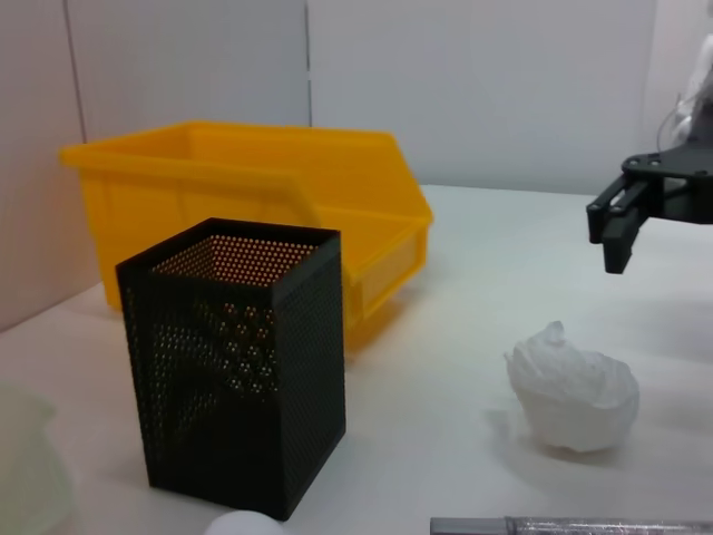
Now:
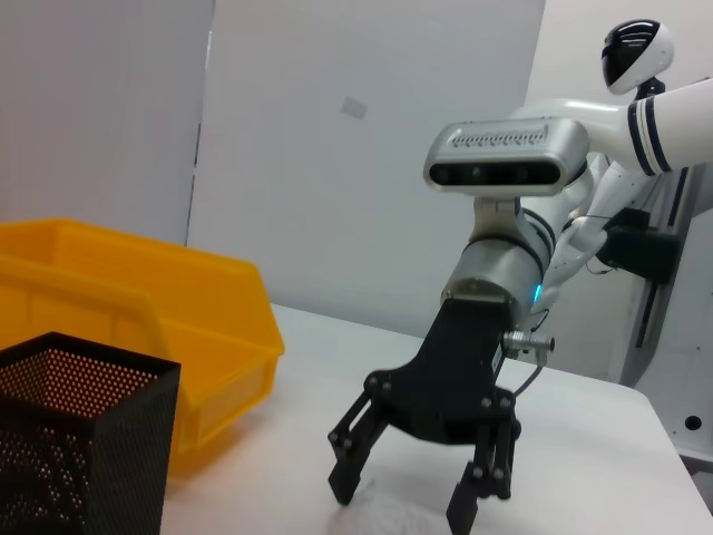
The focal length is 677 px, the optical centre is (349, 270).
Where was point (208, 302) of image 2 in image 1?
[348, 180]
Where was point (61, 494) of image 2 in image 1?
[251, 365]
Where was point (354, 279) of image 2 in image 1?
[489, 143]
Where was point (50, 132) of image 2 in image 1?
[165, 34]
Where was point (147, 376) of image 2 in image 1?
[308, 247]
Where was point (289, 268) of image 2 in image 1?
[418, 143]
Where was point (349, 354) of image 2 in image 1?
[496, 220]
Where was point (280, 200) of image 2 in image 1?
[399, 71]
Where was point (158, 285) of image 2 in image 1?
[296, 172]
